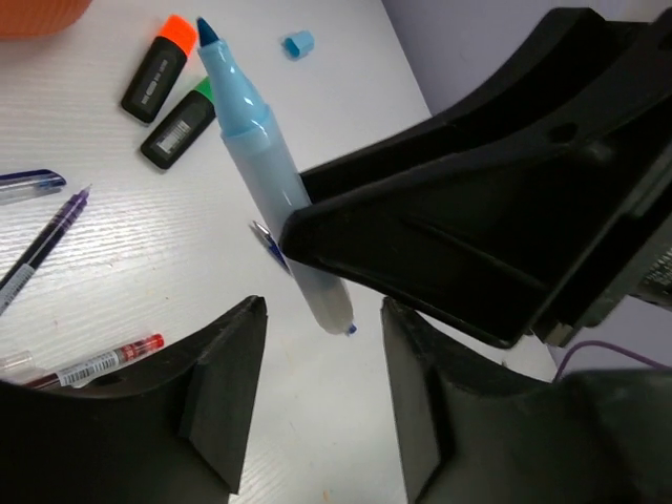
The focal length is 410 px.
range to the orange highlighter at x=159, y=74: 30.3 cm
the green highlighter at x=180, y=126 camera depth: 30.3 cm
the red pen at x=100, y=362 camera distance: 22.2 cm
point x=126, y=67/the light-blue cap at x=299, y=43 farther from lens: the light-blue cap at x=299, y=43
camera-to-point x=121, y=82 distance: 29.4 cm
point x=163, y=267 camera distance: 27.3 cm
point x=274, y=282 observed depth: 33.8 cm
